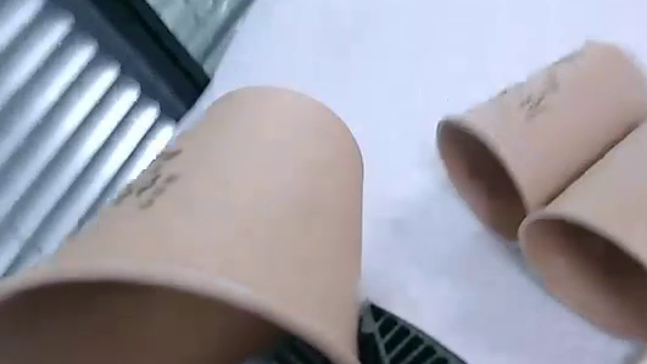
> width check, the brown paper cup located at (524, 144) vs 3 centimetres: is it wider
Yes
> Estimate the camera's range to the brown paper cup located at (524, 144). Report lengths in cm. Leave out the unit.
20.3
